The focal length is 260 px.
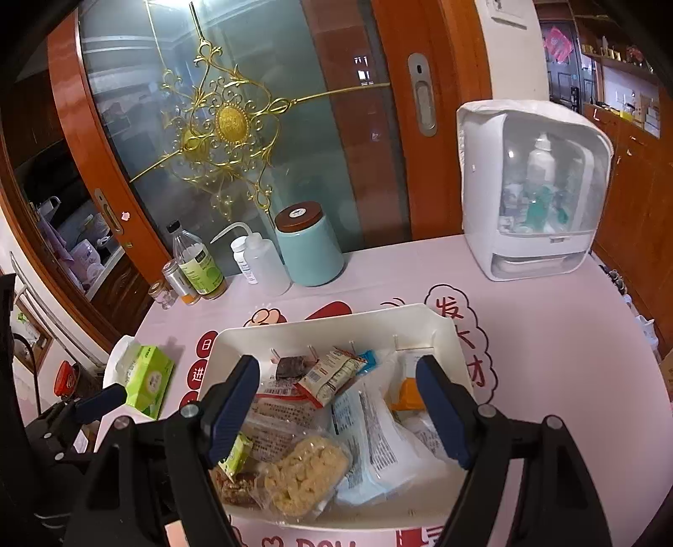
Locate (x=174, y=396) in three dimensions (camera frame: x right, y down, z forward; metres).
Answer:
(-0.303, 0.199, 0.378)

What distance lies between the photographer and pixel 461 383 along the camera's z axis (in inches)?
9.24

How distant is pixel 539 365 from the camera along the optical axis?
0.901 ft

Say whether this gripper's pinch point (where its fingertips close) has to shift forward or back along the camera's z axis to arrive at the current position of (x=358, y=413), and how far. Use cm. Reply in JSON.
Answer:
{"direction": "forward", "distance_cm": 11.9}

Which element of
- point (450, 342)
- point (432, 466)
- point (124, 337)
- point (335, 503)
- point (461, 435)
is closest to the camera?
point (461, 435)

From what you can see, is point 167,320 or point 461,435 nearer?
point 461,435

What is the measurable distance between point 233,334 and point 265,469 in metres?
0.194

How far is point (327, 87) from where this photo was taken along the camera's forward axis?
0.352 m

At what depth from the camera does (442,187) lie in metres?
0.464

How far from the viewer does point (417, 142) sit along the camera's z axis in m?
0.407

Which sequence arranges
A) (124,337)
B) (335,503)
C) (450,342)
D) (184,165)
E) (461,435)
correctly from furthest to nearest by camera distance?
(184,165) → (124,337) → (450,342) → (335,503) → (461,435)

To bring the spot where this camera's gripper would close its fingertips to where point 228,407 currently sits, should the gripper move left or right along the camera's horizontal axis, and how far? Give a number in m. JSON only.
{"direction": "left", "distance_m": 0.042}

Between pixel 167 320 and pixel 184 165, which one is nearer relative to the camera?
pixel 184 165

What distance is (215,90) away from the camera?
1.076 ft

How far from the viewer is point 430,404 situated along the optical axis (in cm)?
10.0

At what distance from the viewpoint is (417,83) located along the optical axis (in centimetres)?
32.5

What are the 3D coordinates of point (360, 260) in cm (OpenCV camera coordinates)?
(4.7, -6.0, 52.4)

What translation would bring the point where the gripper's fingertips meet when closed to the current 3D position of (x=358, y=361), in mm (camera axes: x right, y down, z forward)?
(25, 51, 176)

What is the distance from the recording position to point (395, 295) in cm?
43.8

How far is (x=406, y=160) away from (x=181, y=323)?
599 millimetres

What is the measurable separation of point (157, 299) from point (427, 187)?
0.698 meters

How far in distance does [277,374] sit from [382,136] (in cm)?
44.7

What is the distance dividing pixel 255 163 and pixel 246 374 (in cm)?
46.1

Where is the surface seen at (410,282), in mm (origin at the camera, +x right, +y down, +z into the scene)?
(131, -14, 452)

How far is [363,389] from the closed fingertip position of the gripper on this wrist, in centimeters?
15.4

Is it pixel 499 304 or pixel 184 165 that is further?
pixel 184 165

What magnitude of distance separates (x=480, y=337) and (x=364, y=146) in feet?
1.291
